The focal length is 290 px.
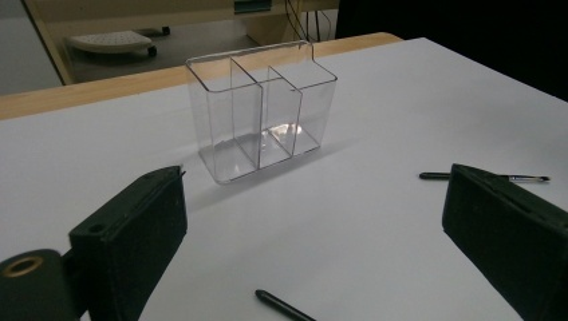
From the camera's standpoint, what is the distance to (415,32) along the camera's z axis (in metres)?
1.409

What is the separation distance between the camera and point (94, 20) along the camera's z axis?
1.150 metres

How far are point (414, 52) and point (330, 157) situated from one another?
38.9cm

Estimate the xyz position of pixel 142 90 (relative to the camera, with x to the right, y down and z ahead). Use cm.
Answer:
(-20.5, -10.1, 41.7)

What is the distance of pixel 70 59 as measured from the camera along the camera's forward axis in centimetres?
155.2

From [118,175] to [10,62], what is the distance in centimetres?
120.6

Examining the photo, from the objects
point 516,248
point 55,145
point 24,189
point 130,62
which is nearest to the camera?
point 516,248

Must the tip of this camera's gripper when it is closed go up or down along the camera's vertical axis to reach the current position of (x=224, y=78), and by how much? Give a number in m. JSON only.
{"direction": "up", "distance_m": 0.083}

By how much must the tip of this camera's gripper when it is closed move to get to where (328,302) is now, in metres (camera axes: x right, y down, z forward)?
(0.022, 0.095, 0.094)

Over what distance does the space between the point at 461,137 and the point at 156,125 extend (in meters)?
0.380

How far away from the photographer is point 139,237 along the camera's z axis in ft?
0.228

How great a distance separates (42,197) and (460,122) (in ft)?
1.593

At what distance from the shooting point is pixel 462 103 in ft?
1.440

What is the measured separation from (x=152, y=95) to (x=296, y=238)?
10.73 inches

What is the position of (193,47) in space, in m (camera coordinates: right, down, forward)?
(-0.593, -0.734, 1.885)

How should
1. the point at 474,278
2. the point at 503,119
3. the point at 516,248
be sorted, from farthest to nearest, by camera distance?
the point at 503,119, the point at 474,278, the point at 516,248

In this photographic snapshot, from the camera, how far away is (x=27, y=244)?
0.218 metres

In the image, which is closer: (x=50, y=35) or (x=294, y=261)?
(x=294, y=261)

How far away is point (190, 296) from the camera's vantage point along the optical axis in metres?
0.202

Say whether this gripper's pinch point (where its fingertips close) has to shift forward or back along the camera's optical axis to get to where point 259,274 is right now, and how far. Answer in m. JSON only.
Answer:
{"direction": "forward", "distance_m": 0.104}

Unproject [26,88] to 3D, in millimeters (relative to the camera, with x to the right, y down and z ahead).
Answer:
(-1014, -279, 1131)

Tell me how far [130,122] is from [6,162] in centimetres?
11.5

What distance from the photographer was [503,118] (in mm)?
419

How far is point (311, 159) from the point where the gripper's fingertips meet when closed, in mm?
204

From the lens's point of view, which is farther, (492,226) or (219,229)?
(219,229)

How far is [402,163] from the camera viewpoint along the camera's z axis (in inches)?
12.82

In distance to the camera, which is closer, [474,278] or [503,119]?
[474,278]
